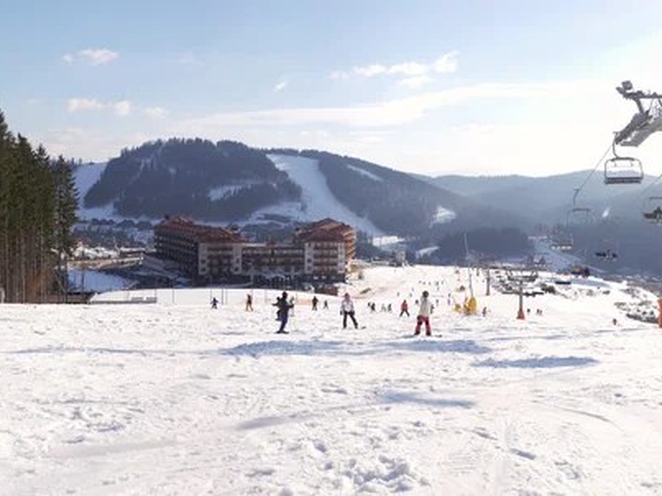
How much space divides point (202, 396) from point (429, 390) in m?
3.22

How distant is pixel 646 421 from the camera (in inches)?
262

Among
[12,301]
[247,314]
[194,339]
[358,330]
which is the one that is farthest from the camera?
[12,301]

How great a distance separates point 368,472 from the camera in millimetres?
5178

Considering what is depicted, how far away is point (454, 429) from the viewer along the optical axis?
643 centimetres

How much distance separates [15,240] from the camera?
160 ft

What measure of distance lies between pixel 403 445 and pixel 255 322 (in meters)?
17.2

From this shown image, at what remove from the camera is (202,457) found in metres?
5.65

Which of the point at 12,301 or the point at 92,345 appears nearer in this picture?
the point at 92,345

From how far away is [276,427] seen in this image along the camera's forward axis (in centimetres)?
661

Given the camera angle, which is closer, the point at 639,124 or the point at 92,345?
the point at 92,345

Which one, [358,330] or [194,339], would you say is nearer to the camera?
[194,339]

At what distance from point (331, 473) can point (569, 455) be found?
231 centimetres

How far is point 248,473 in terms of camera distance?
516 cm

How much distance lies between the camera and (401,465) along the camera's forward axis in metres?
5.27

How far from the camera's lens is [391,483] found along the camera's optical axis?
495cm

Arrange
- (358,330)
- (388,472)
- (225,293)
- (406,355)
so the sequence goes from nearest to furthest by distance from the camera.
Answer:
(388,472)
(406,355)
(358,330)
(225,293)

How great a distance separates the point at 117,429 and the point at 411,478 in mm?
3431

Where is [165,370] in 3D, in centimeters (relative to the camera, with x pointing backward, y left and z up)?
(-1061, 287, -214)

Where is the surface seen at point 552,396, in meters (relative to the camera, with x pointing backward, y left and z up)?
(-7.98, -3.09, -2.07)

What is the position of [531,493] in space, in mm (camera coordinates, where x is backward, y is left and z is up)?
(-4670, -1629, -1997)

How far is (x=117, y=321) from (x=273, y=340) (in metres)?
7.69

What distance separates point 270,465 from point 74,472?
1691 millimetres
